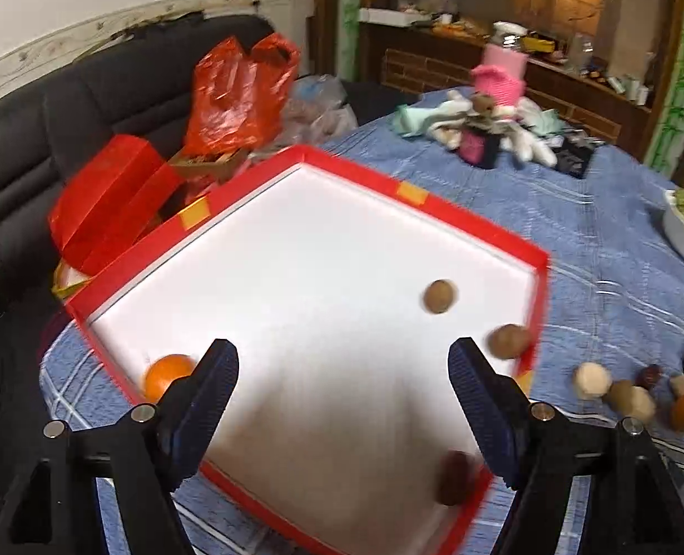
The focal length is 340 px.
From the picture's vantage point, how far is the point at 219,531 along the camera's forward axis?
0.413ft

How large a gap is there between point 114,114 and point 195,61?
349 mm

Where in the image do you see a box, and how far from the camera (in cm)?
[313, 275], 24.8 cm

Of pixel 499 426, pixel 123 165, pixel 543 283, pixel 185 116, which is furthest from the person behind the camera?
pixel 185 116

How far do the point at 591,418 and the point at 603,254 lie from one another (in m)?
0.199

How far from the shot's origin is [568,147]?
403 mm

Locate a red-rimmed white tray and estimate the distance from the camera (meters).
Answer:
(467,223), 0.280 meters

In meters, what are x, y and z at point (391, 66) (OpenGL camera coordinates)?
(0.206, 0.870, -1.224)

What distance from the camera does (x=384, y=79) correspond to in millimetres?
1282

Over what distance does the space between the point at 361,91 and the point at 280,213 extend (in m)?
1.113

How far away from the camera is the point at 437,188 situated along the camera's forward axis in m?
0.349

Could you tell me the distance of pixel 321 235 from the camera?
0.277 meters

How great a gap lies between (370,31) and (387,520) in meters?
1.542

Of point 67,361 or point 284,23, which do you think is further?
point 284,23

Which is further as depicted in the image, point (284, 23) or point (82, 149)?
point (284, 23)

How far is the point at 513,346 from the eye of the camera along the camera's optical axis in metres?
0.198

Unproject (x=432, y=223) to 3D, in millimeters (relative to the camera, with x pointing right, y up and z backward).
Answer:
(81, 48, -296)

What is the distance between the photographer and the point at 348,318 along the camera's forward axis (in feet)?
0.737

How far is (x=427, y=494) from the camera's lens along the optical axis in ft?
0.495
